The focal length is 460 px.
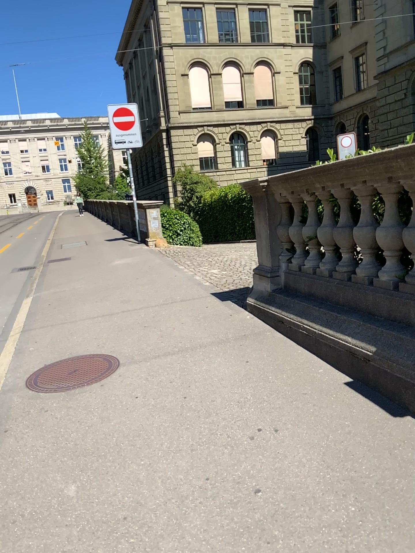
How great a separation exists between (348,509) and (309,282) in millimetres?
2262

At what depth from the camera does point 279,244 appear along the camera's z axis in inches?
176

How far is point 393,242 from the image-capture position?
2.91 meters

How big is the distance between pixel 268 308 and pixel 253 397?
1428mm

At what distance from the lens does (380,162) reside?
2.75m

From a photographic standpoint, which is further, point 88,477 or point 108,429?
point 108,429

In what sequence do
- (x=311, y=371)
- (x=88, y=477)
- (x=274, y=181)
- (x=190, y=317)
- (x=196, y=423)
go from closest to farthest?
1. (x=88, y=477)
2. (x=196, y=423)
3. (x=311, y=371)
4. (x=274, y=181)
5. (x=190, y=317)

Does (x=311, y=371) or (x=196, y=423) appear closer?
(x=196, y=423)

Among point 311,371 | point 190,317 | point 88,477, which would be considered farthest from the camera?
point 190,317

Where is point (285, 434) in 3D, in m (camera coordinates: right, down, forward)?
(0.42, 0.87, 2.50)

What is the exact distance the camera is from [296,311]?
12.7ft

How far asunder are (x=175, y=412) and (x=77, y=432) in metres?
0.60

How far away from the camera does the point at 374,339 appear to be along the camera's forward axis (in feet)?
9.49

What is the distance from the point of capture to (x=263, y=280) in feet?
15.4

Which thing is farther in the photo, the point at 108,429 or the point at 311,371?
the point at 311,371

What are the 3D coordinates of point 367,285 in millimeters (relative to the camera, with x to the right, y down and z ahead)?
(1111, 72, 3211)

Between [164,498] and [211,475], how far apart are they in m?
0.26

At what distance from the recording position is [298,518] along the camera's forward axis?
1.88 metres

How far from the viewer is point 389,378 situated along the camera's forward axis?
2.69 metres

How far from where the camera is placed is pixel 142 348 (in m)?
4.10

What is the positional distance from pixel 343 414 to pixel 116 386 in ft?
5.36

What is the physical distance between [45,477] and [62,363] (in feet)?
5.16

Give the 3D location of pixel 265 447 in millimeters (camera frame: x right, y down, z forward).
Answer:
(301, 903, 2408)
